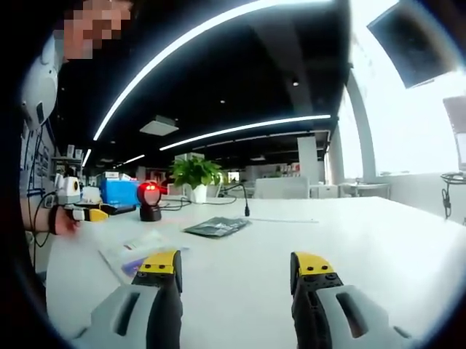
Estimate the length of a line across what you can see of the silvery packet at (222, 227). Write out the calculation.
Actual size ~ 15.6 cm
Edge pixels: (188, 227), (244, 227)
Apparent size = 244 - 188 = 56 px
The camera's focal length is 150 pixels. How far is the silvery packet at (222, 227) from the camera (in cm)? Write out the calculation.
Distance = focal length * actual size / apparent size = 150 * 15.6 / 56 = 41.8 cm
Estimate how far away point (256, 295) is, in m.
0.13
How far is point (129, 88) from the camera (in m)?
1.78
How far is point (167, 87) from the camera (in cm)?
241.3
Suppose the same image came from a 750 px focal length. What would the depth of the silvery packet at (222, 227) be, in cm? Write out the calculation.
Distance = focal length * actual size / apparent size = 750 * 15.6 / 56 = 208.9 cm
